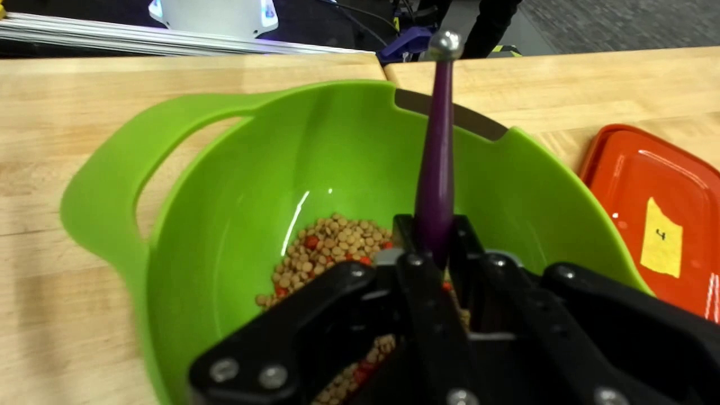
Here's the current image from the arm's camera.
the round lime-green bowl @ x=253, y=163 distance to camera ... 19.7 cm
nearest pick (the spot at pixel x=201, y=109, the spot at pixel x=558, y=77) ... The spot at pixel x=201, y=109
the spot at pixel x=428, y=243 camera depth ... 15.3 cm
